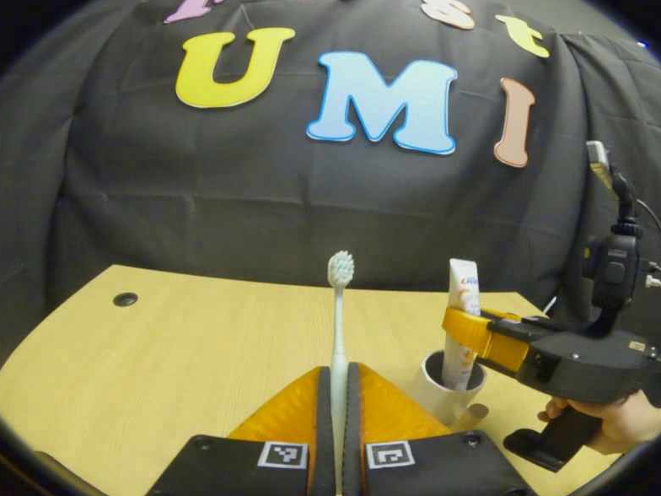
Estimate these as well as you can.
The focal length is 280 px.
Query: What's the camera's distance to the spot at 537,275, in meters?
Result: 0.781 m
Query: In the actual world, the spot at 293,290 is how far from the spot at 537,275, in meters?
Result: 0.868 m
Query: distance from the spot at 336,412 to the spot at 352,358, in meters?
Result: 0.359 m
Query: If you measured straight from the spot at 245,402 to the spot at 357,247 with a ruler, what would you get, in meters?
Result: 0.564 m
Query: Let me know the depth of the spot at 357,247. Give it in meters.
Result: 0.762 m
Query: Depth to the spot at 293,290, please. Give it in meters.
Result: 0.642 m
